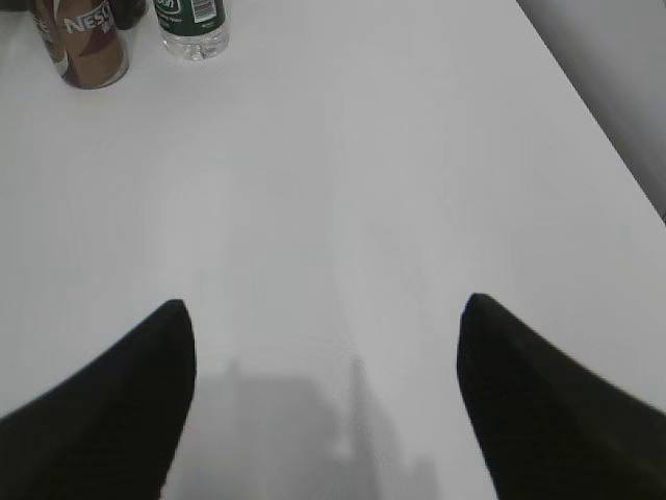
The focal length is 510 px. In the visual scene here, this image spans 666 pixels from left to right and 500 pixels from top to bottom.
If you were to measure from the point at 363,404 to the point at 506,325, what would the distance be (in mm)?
193

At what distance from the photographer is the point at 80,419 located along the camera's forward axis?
7.3cm

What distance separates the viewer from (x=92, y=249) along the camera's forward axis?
12.96 inches

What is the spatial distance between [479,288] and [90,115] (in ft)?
1.041

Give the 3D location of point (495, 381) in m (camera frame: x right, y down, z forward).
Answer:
(0.031, 0.029, 0.099)

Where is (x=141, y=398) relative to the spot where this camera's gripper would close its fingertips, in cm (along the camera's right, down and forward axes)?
(-3.3, 0.4, -3.1)

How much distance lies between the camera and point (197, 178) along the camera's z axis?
0.366 metres

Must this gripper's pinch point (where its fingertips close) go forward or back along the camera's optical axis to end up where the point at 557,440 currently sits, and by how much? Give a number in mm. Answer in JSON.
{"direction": "back", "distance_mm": 46}

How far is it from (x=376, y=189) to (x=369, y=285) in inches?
3.12

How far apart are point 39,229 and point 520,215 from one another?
0.323 meters

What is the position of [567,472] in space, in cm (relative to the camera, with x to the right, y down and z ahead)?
(3.2, 3.4, 7.2)

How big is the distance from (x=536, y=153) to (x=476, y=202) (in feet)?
0.236

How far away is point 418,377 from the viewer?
0.287 metres

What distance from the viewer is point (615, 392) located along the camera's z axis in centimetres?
8.0

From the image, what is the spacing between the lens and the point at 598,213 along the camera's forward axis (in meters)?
0.358

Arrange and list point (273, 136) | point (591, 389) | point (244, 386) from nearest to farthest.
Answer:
1. point (591, 389)
2. point (244, 386)
3. point (273, 136)

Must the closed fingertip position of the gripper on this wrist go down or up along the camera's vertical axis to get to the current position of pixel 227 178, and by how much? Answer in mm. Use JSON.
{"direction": "up", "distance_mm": 63}

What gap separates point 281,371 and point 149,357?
0.658ft

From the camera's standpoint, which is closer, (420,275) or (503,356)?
(503,356)

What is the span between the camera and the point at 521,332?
0.323 feet

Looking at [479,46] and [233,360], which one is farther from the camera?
[479,46]

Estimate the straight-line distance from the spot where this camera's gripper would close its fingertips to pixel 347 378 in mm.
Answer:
174

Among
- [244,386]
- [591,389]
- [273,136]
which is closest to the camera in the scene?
[591,389]

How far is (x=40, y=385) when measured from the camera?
0.279m

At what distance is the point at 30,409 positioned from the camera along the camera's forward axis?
0.251 ft

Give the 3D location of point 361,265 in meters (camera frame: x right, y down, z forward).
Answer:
(0.017, 0.022, 0.328)
